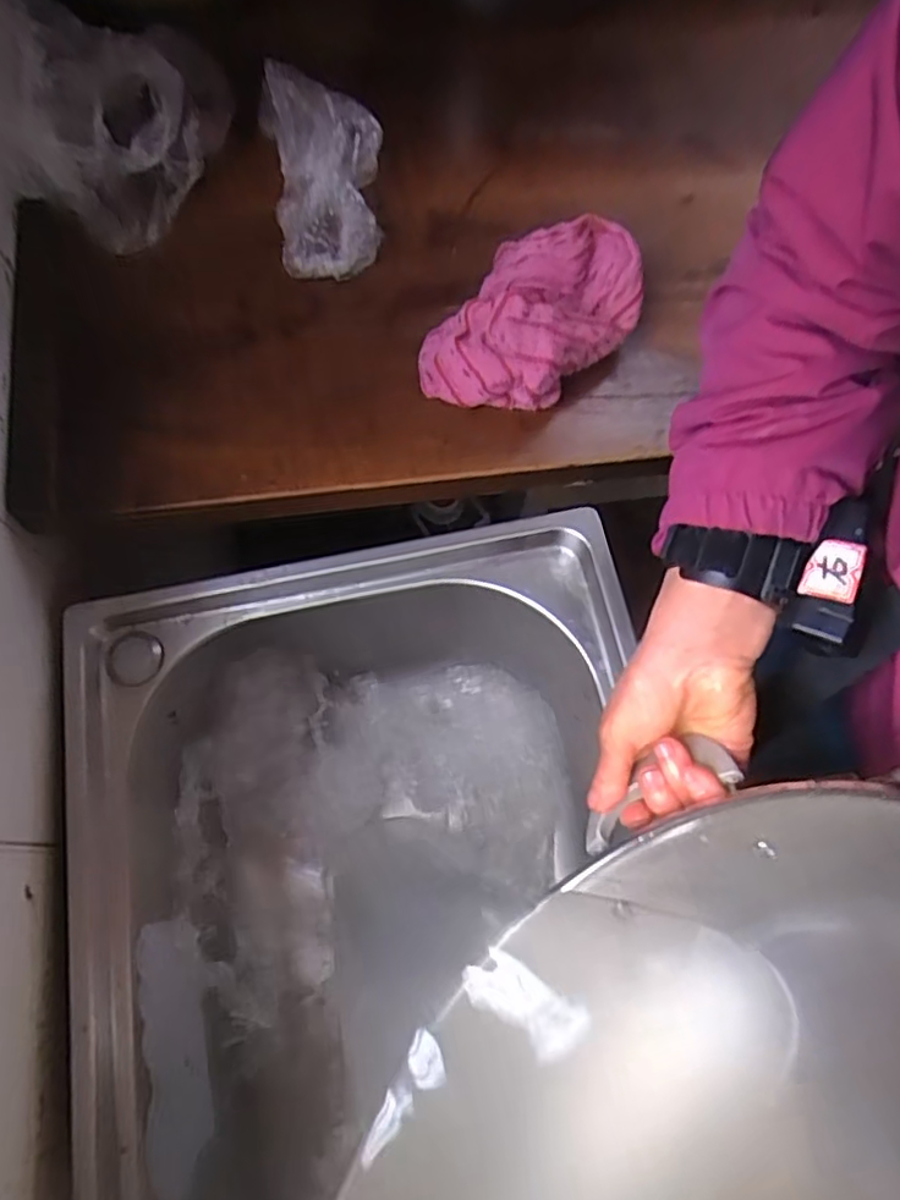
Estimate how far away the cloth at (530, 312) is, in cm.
49.1
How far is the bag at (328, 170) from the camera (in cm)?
51.4
